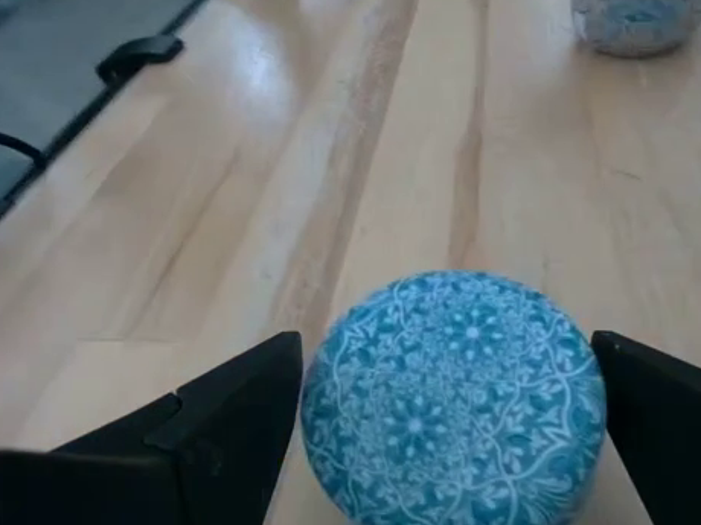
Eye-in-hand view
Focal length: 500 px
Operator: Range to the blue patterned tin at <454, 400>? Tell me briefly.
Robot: The range from the camera to the blue patterned tin at <454, 400> is 9.4cm.
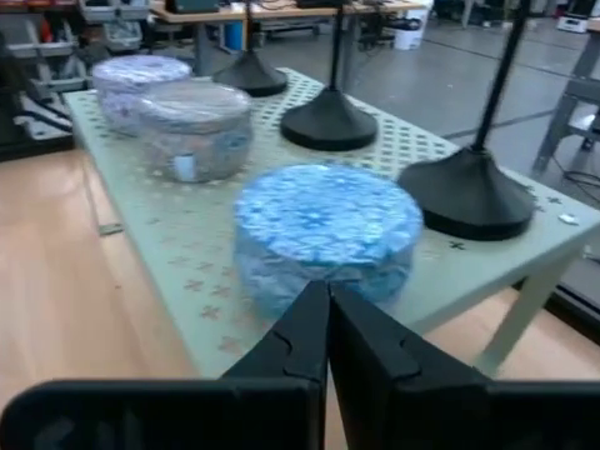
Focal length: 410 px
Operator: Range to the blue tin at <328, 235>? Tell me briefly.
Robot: The range from the camera to the blue tin at <328, 235> is 11.8cm.
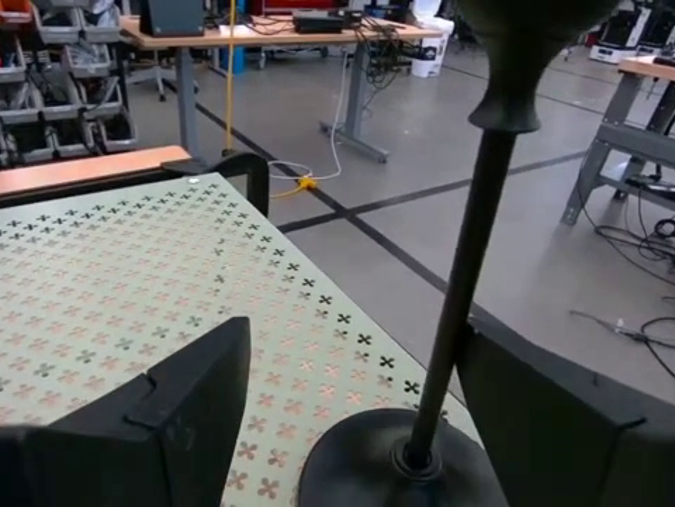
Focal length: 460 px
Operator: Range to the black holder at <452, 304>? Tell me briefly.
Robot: The range from the camera to the black holder at <452, 304> is 10.1cm.
